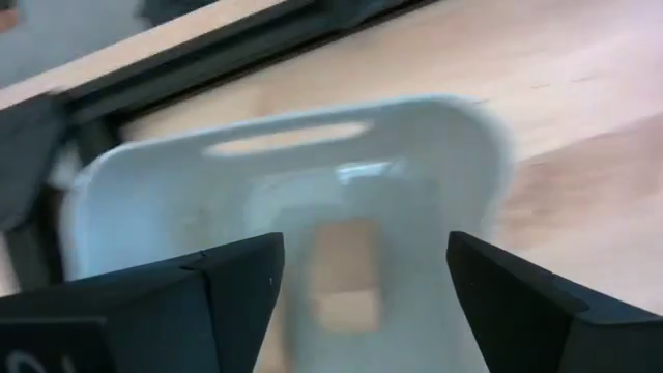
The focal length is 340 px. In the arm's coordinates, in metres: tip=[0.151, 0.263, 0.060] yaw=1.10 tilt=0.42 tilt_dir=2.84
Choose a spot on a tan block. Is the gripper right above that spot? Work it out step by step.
Tan block: at (347, 274)
Going straight down, the gripper lands at: (364, 234)
Offset right in the image ≈ -0.008 m
Offset up in the image ≈ -0.021 m
Image right, in the arm's axes = (cos(yaw), sin(yaw)) = (cos(1.10), sin(1.10)) = (0.454, 0.891)
Image up, in the arm's axes = (-sin(yaw), cos(yaw)) = (-0.891, 0.454)
Move = offset right × image right + offset up × image up = -0.008 × (0.454, 0.891) + (-0.021) × (-0.891, 0.454) = (0.015, -0.017) m
Goal = tip + move = (0.151, 0.263) + (0.015, -0.017) = (0.166, 0.246) m
Length of the move = √(0.015² + (-0.017)²) = 0.023 m
Lined up (within 0.02 m)? 0.023 ≥ 0.02, so no
